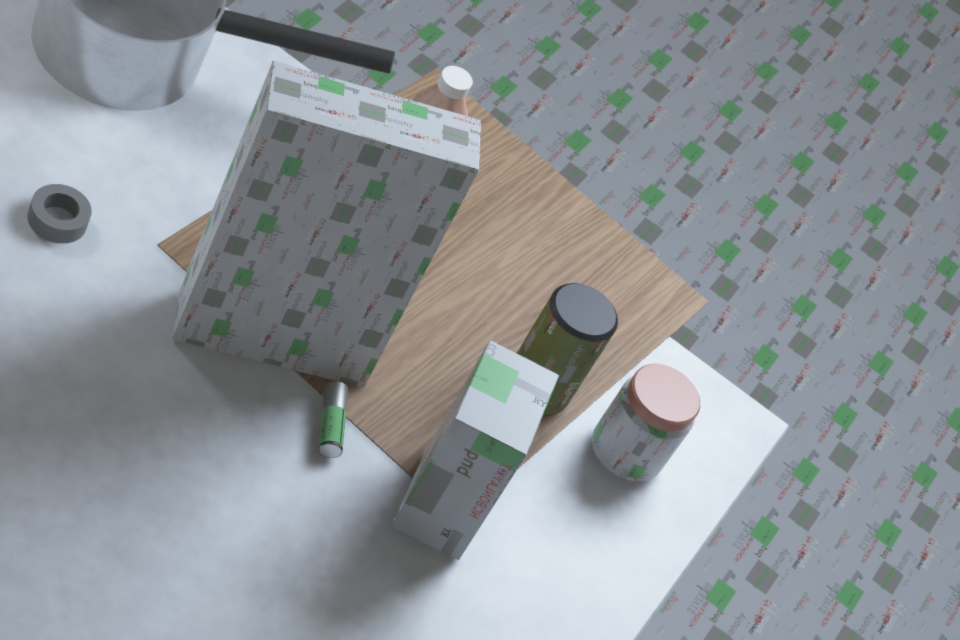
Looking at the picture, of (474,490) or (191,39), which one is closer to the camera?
(474,490)

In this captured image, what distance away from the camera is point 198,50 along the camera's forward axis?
2.067m

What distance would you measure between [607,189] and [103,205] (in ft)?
5.431

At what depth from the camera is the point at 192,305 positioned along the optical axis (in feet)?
6.206

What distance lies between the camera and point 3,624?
1695 millimetres

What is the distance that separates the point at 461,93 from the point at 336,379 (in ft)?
0.966

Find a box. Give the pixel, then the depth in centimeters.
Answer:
(325,224), 181.1 centimeters

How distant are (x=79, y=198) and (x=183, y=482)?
29.9 centimetres

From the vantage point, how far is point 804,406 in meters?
3.405

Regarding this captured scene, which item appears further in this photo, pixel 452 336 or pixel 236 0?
pixel 236 0

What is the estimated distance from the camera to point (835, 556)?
323.1 cm

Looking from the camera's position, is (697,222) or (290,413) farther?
(697,222)

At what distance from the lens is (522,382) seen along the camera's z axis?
182.1cm

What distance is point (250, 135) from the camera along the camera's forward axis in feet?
5.803

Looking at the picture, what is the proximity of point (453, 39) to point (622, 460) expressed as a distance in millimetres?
1771

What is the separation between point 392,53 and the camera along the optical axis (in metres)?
2.077

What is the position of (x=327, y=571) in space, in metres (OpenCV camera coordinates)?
(-0.128, 0.210, 1.834)

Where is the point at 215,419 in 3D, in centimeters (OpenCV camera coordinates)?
(-22.8, 8.6, 189.2)
